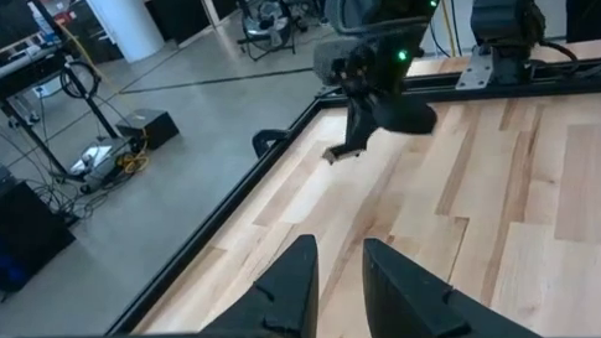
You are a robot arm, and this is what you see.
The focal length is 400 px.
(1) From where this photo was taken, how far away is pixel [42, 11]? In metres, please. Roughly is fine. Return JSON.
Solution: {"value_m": 2.82}
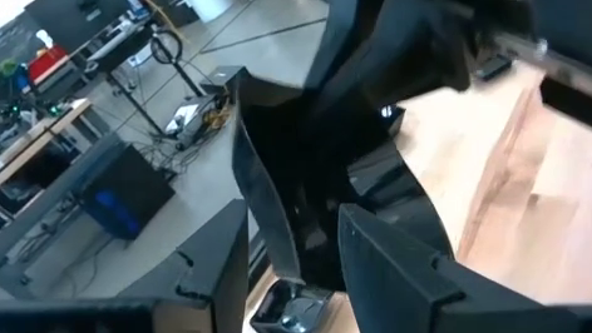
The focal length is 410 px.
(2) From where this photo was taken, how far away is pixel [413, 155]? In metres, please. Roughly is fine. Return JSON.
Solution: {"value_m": 0.58}
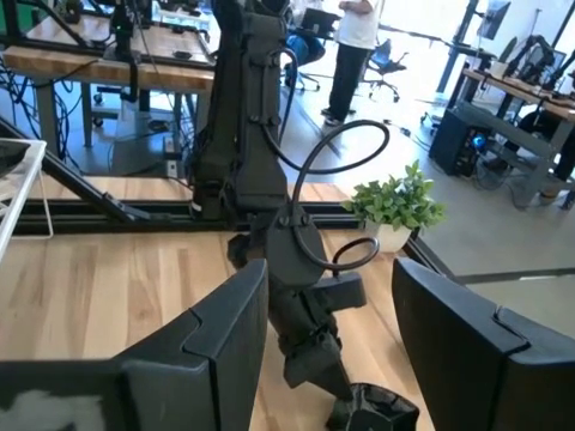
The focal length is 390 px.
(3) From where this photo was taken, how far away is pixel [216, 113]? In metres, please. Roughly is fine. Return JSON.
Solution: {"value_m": 0.55}
